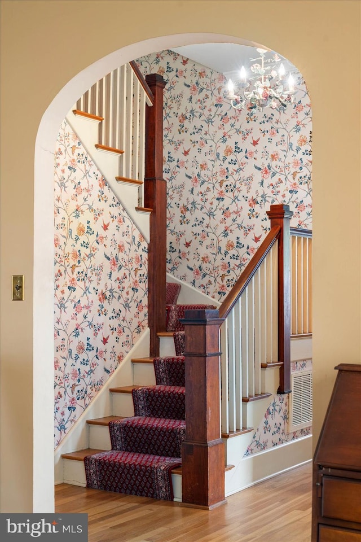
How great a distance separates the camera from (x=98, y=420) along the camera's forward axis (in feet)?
15.0

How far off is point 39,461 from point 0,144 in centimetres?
142

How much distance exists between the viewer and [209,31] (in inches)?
93.9

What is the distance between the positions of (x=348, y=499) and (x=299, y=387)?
3323 mm

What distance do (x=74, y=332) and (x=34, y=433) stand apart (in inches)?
66.8

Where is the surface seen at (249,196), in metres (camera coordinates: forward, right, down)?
(6.24, 0.67, -0.73)

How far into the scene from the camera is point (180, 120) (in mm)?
6652

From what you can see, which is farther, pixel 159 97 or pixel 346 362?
pixel 159 97

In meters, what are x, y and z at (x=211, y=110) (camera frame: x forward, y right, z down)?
(6.47, 0.31, -1.62)

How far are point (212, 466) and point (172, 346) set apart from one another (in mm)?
1528

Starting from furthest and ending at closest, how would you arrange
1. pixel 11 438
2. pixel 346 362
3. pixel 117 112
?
pixel 117 112
pixel 11 438
pixel 346 362

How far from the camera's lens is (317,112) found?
2.14 meters

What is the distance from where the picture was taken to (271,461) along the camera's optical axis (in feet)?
14.8

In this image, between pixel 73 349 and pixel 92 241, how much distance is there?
781 millimetres

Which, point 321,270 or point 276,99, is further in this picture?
point 276,99

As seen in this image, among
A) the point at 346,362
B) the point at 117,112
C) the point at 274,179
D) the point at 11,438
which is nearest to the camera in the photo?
the point at 346,362

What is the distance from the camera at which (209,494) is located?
3.67 metres

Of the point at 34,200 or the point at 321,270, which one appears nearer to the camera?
the point at 321,270

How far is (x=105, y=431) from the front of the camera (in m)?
4.45

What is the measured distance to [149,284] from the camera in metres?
5.21

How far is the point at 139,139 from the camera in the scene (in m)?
5.26

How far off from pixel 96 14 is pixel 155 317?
9.62ft

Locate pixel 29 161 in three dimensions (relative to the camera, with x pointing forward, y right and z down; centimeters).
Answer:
(280, -67, -48)
